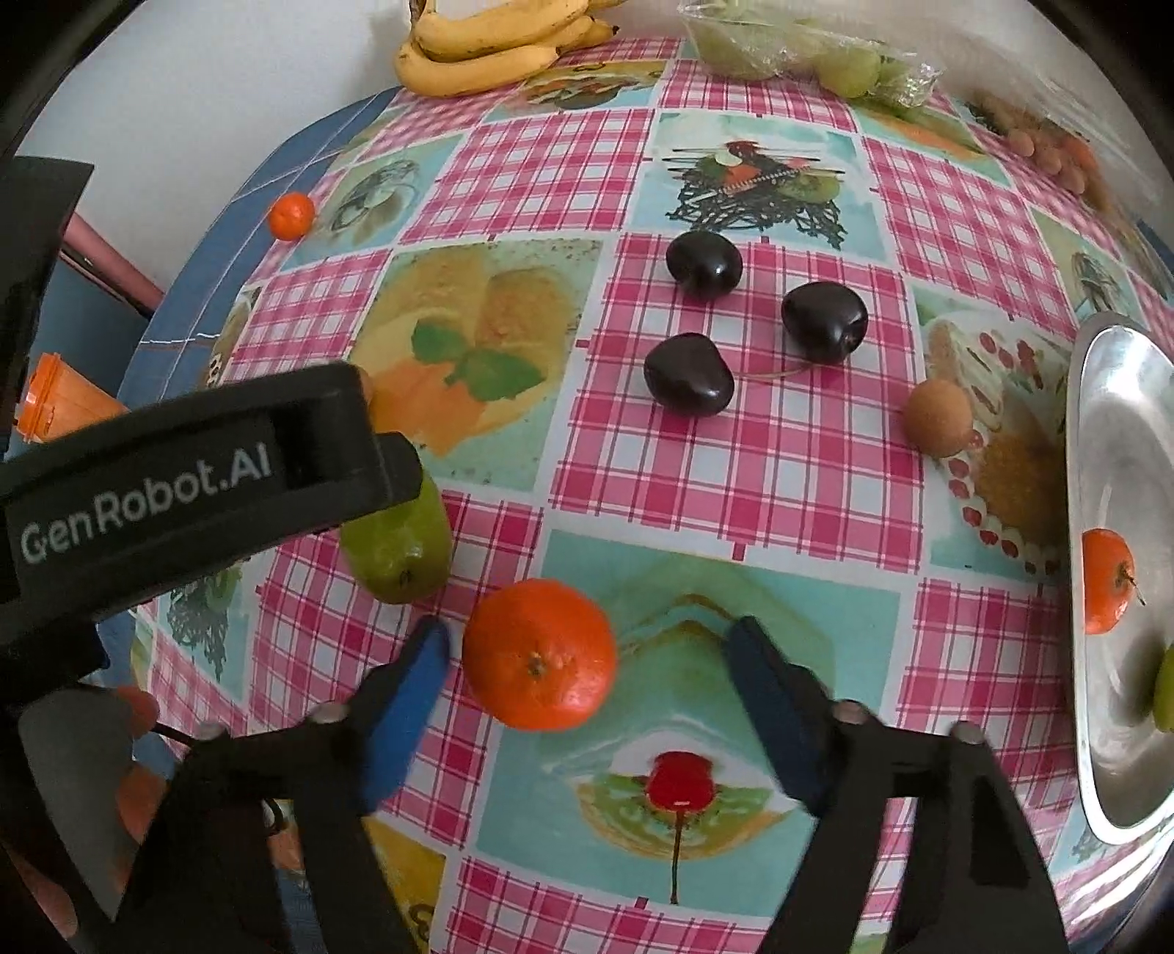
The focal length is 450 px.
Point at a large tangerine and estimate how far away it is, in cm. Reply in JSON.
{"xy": [539, 652], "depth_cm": 10.0}
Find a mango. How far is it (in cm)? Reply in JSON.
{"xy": [396, 543], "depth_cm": 11.7}
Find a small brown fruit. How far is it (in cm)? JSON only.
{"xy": [938, 416], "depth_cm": 10.3}
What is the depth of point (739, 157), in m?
0.167
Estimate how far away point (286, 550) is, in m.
0.163
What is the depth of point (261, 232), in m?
0.269
